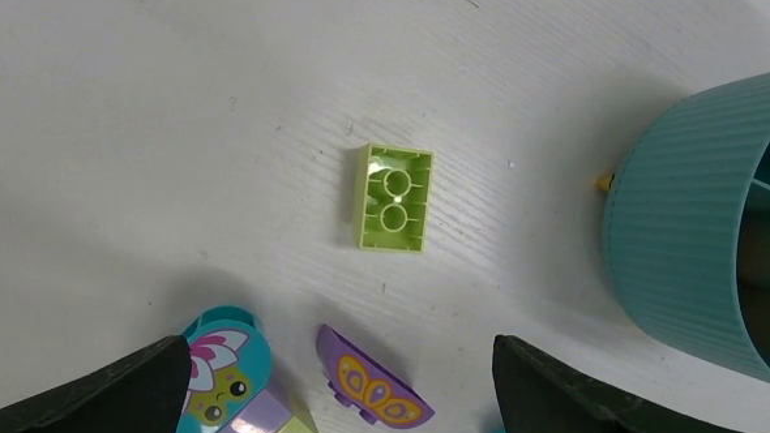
Question: What distance separates the purple brick at (262, 418) from the camera in cm? Digits only.
Answer: 22.8

Question: Sideways adjustment for the purple brick at (262, 418) in cm?
Answer: left 3.6

